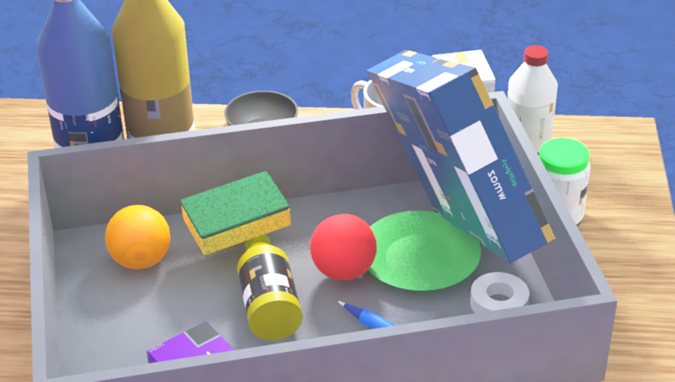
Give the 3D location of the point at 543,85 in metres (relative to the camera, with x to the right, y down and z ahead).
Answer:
(0.264, -0.135, 1.657)

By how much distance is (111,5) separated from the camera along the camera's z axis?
3.331 meters

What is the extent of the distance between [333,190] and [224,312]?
0.257 meters

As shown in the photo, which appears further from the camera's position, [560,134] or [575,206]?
[560,134]

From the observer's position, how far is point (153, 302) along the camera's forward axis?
60.00 inches

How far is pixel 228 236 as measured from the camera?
1521 mm

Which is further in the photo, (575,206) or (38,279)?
(575,206)

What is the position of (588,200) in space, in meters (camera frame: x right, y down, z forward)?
(0.325, 0.012, 1.669)

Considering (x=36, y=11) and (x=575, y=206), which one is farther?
(x=36, y=11)

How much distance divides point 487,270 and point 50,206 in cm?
54.5

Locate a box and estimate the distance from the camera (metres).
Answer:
[462, 151], 1.331 metres

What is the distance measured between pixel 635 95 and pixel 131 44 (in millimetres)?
1713

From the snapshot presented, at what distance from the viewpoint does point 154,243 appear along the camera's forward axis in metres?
1.529

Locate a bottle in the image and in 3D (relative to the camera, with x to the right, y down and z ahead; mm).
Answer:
(534, 95), at (253, -122, 1657)

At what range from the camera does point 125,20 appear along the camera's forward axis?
1541 mm

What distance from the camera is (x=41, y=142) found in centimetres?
178.5

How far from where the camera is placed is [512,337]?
4.421 feet

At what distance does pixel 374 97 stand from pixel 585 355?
0.522m

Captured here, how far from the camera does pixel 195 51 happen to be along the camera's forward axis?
315.1 centimetres
